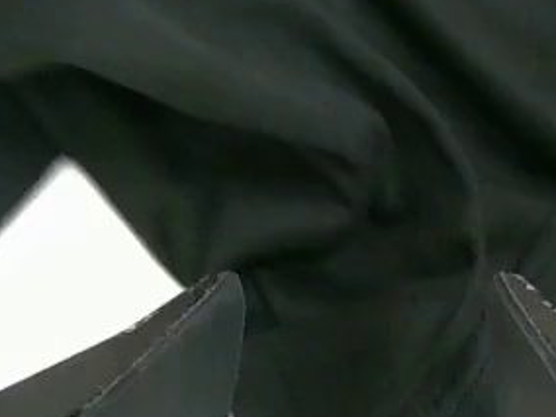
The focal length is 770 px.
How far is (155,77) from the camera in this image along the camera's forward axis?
0.157m

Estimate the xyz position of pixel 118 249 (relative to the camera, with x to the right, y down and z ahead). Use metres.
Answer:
(-0.037, 0.010, 0.187)

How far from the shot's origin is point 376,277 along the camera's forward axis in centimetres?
18.0

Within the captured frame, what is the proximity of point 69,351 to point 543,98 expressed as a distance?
130mm

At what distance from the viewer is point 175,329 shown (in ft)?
0.371

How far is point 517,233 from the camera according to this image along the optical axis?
0.186 m

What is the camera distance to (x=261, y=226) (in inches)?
6.98

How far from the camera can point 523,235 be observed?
0.186m

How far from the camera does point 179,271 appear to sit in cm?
18.2

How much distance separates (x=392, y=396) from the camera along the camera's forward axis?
17.2 centimetres

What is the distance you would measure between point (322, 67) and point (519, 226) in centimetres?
6.4

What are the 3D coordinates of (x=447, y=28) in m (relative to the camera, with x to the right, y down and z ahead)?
(0.042, -0.044, 0.184)

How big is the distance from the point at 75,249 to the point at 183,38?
5.8 centimetres

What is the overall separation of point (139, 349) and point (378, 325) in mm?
81

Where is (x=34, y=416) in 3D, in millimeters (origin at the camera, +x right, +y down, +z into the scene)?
(-25, 22, 83)

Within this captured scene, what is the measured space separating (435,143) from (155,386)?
97 millimetres

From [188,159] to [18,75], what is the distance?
0.133 feet

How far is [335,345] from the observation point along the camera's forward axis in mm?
177
